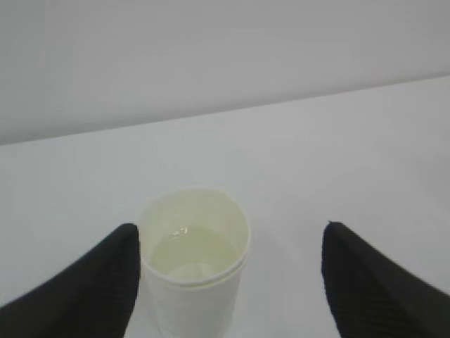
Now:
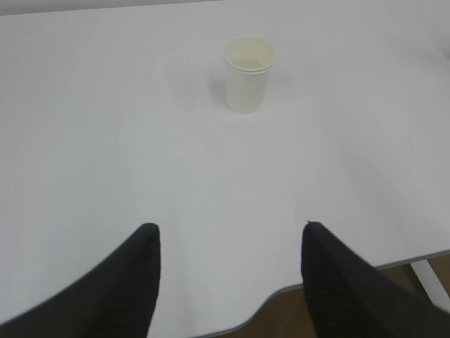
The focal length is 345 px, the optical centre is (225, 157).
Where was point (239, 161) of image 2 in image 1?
out of view
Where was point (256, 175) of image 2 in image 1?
out of view
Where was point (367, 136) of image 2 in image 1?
out of view
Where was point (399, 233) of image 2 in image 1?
out of view
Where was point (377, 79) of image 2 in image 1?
[417, 227]
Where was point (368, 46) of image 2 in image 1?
[373, 171]
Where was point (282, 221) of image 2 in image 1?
out of view
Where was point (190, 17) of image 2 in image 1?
[98, 156]
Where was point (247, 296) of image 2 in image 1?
out of view
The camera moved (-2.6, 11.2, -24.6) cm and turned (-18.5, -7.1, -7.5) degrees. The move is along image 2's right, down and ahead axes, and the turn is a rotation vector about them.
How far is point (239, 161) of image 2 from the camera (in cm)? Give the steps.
Match in image 1: out of view, so can't triangulate
Depth by eye ≈ 45.0 cm
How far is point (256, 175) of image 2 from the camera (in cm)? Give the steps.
Match in image 1: out of view, so can't triangulate
Depth by eye ≈ 43.8 cm
